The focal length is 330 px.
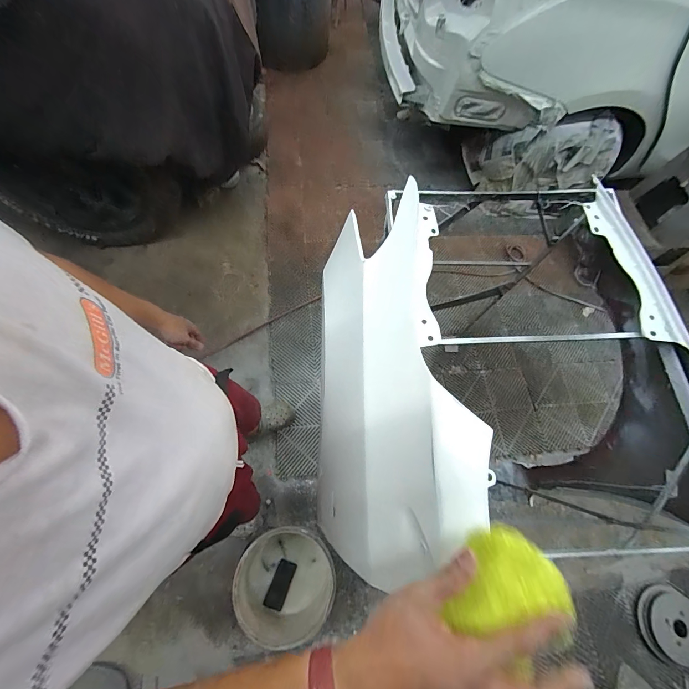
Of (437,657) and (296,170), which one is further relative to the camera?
(296,170)

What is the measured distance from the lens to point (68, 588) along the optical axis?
0.746 ft

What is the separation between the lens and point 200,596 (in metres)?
1.16

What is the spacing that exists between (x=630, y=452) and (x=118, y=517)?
1.08 metres

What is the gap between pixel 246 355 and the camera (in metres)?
1.57

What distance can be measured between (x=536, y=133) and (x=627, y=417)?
4.651ft

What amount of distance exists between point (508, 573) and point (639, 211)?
2322 mm

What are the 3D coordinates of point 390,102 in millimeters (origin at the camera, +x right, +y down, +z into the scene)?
(323, -1711, 2339)

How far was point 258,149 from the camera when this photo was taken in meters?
1.89

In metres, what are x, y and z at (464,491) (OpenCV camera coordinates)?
(0.167, 0.205, 0.462)

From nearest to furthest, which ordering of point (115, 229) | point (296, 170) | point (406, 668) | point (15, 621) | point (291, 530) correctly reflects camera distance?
1. point (15, 621)
2. point (406, 668)
3. point (291, 530)
4. point (115, 229)
5. point (296, 170)

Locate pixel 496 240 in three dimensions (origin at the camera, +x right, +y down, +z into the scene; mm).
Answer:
(892, -612, 1943)

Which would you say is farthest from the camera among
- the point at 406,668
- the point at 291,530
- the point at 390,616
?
the point at 291,530

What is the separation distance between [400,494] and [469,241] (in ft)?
5.97

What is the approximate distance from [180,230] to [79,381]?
1.70 metres

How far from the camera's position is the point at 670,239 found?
166.4cm

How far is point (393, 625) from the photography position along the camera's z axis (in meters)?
0.28

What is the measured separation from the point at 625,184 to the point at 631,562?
1.82 m

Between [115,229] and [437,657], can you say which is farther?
[115,229]

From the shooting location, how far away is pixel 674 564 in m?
1.33

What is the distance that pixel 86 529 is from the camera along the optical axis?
23.9 cm

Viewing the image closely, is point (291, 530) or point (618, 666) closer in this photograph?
point (291, 530)

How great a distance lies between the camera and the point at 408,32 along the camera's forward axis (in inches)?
62.27
